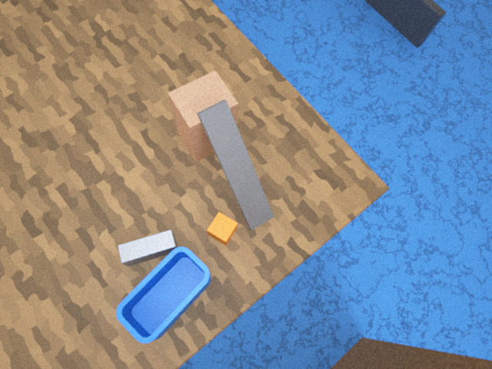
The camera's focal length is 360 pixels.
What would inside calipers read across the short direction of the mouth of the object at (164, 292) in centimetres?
5
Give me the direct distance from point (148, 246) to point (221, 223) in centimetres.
10
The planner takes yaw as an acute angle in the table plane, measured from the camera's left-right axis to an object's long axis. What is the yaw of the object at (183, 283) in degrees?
48
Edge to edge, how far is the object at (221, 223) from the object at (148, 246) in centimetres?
5
